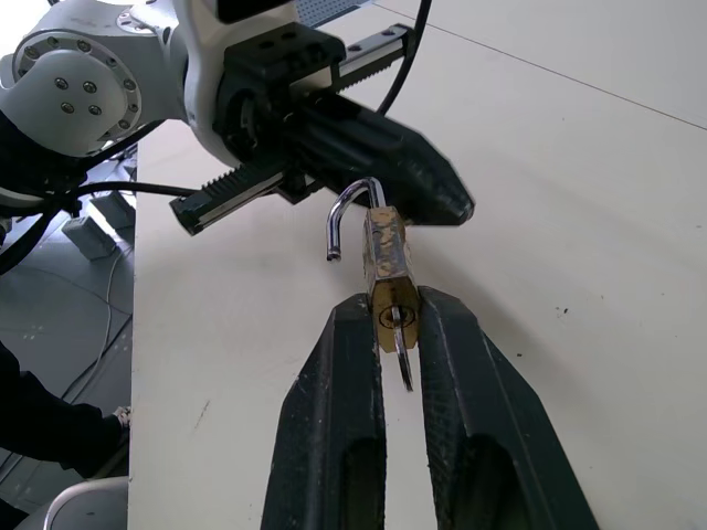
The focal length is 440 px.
The z-distance from the camera to the brass padlock at <389, 272> is 93 millimeters.
Given the surface at <276, 229> and the surface at <42, 87>, the farther one from the lens is the surface at <276, 229>.
The 3D distance between the brass padlock at <389, 272> and the surface at <586, 387> comes to 136 millimeters.
From the surface at <276, 229> to the surface at <42, 87> it is 153 millimeters.
From the viewpoint of this photo, the surface at <398, 332> is 93 millimeters away.
The distance between the lens and the surface at <458, 53> is 422 millimeters.
